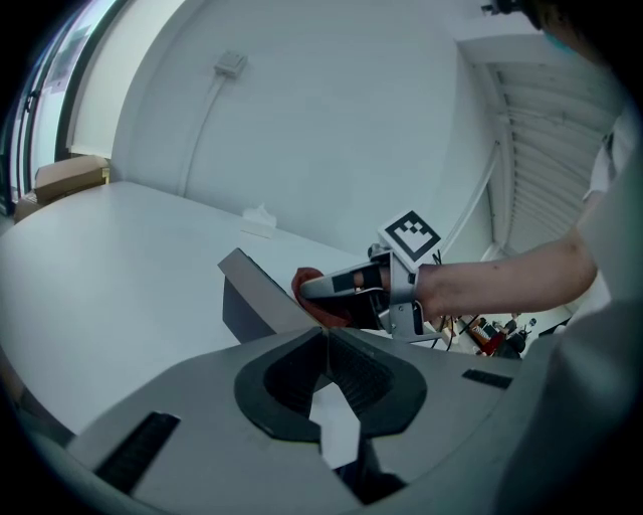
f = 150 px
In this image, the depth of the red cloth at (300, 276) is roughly 0.211 m.
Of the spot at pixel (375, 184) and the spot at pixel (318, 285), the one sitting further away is the spot at pixel (375, 184).
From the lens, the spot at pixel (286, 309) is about 0.118 m away.
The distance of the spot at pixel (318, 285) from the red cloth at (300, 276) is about 0.036 m.
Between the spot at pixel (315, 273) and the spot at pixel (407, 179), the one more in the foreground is the spot at pixel (315, 273).
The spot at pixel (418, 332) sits 0.153 m from the camera.
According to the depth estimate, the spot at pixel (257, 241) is 0.395 m from the camera.
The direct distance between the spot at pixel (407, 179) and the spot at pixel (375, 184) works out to 0.227 m.
